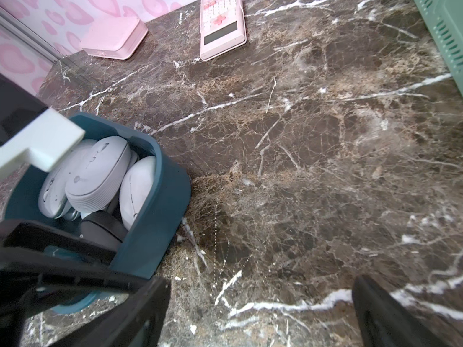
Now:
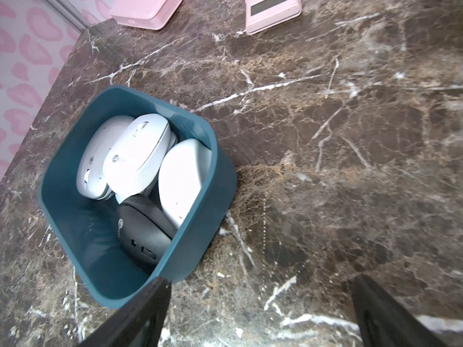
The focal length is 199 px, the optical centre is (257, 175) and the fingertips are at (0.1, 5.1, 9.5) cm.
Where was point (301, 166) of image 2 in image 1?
[246, 173]
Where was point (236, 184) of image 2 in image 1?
[190, 194]
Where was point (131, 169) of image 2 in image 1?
[91, 187]
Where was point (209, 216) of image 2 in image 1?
[160, 225]
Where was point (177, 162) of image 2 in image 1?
[135, 178]
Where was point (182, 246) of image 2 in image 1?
[133, 252]
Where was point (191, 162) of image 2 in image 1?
[148, 177]
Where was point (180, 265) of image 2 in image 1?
[135, 272]
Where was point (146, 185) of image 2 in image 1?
[107, 201]
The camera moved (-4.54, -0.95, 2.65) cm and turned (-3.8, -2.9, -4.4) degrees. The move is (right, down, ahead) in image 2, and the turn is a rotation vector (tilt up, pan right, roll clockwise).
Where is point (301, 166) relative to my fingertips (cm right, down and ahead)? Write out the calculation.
Match in image 1: (246, 173)
Lens distortion: small
Without the rotation = (246, 173) rotated by (3.8, 2.9, 4.4) degrees = (257, 159)
Parallax in x = 257 - 301 = -44 px
Pixels from centre = 257 - 257 = 0 px
Depth = (focal length * move right - pixels from centre * move ahead) / parallax = (199 * (-4.54) - 0 * 2.65) / (-44) = (-903.46 - 0) / (-44) = -903.46 / (-44) = 20.5 cm
Right of the camera = (x - centre x) * depth / focal length = (301 - 257) * 20.5 / 199 = 4.5 cm
Down from the camera = (y - centre y) * depth / focal length = (166 - 175) * 20.5 / 199 = -0.9 cm
Offset = (right, down, depth) - fingertips = (4.5, -0.9, 20.5) - (0.1, 5.1, 9.5) = (4.4, -6.0, 11.0) cm
Between the fingers? no
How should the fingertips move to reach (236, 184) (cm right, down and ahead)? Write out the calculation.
Match in image 1: (190, 194)
Lens distortion: small
Without the rotation = (190, 194) rotated by (3.8, 2.9, 4.4) degrees = (200, 176)
Parallax in x = 200 - 236 = -36 px
Pixels from centre = 200 - 257 = -57 px
Depth = (focal length * move right - pixels from centre * move ahead) / parallax = (199 * (-4.54) - (-57) * 2.65) / (-36) = (-903.46 - (-151.05)) / (-36) = -752.41 / (-36) = 20.9 cm
Right of the camera = (x - centre x) * depth / focal length = (236 - 257) * 20.9 / 199 = -2.2 cm
Down from the camera = (y - centre y) * depth / focal length = (184 - 175) * 20.9 / 199 = 0.9 cm
Offset = (right, down, depth) - fingertips = (-2.2, 0.9, 20.9) - (0.1, 5.1, 9.5) = (-2.3, -4.2, 11.4) cm
Between the fingers? no
